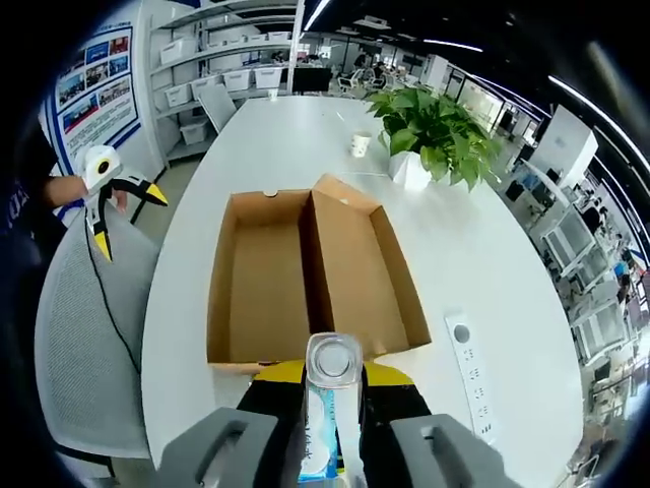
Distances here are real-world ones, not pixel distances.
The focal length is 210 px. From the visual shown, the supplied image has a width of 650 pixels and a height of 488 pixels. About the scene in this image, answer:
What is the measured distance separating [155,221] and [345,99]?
1.801 metres

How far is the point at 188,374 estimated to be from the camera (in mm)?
244

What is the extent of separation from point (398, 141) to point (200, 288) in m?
0.497

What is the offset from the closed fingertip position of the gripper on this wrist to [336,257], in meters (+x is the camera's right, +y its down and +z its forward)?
(-0.009, -0.064, 0.183)

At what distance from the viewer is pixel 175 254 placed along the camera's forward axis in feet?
1.173

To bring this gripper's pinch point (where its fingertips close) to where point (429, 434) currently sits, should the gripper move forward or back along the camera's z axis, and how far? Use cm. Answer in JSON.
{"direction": "back", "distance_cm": 8.4}

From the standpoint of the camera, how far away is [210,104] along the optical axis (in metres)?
0.667

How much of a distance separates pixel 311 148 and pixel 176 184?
5.848ft

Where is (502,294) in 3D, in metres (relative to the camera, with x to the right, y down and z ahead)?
(0.424, 0.078, 0.421)

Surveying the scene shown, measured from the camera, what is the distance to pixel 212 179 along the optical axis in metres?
0.506

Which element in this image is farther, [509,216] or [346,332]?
[509,216]

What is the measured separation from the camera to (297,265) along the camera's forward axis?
0.383 m

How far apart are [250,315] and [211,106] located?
3.266 ft

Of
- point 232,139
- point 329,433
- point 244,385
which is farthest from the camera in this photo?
point 232,139

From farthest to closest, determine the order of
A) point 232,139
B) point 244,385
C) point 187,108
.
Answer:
point 187,108 → point 232,139 → point 244,385

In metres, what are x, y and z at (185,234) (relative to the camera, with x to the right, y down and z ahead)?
(-0.332, -0.065, 0.390)

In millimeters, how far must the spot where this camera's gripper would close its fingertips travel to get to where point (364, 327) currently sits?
148

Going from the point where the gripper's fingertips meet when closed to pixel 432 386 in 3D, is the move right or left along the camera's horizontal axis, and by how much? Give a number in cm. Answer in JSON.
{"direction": "right", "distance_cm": 15.1}

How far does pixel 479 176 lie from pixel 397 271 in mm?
342

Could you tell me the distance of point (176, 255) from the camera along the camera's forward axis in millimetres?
356

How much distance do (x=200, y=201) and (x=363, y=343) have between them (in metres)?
0.494

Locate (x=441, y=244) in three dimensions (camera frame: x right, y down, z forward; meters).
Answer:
(0.258, -0.047, 0.477)

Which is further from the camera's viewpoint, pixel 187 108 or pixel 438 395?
pixel 187 108

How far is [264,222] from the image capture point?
41.5 centimetres

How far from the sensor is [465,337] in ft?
1.138

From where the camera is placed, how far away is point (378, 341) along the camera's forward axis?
0.276 metres

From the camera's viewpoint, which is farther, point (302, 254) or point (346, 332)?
point (302, 254)
